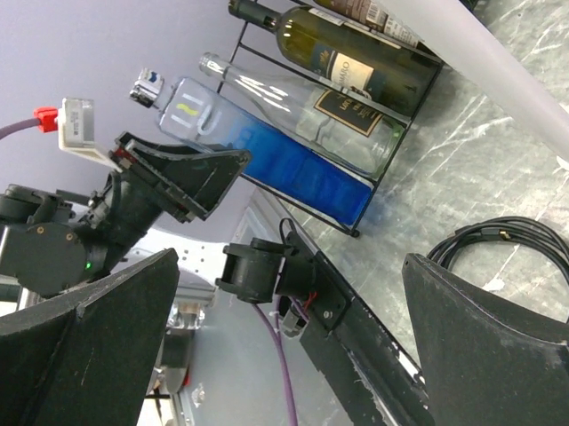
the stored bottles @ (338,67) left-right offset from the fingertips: 5 cm to the right
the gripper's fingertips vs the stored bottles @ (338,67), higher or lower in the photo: lower
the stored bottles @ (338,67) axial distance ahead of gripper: 37 cm
